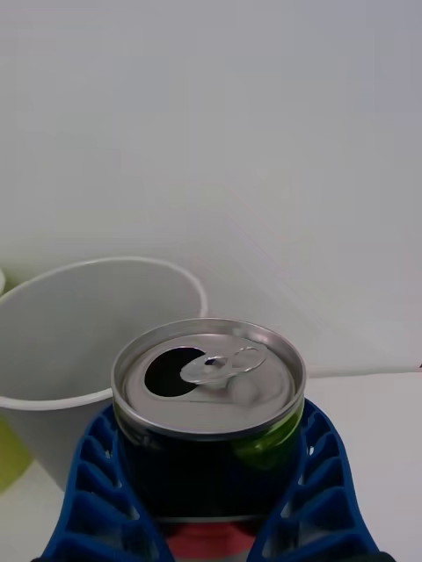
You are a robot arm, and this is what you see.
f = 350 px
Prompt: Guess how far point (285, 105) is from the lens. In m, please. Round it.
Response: Roughly 0.33 metres.

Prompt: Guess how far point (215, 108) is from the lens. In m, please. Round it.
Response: Roughly 0.33 metres.

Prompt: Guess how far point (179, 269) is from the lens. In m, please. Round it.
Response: Roughly 0.37 metres.

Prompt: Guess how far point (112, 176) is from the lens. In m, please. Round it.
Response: Roughly 0.36 metres.

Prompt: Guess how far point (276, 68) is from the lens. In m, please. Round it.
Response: Roughly 0.32 metres.

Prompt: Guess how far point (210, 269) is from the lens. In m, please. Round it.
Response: Roughly 0.42 metres.

